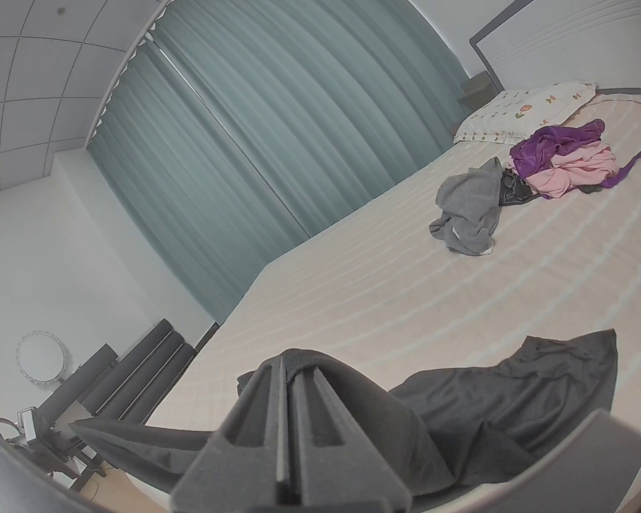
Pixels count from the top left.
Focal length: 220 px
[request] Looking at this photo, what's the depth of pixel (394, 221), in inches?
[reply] ~33.8 inches.
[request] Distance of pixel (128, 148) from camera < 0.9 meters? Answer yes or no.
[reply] No.
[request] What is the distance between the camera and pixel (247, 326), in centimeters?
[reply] ~87.4 centimeters.
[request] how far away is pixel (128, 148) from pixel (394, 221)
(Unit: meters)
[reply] ~2.597 meters.
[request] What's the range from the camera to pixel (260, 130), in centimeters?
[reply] ~151.2 centimeters.
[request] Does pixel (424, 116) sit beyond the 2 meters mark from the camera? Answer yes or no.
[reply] No.
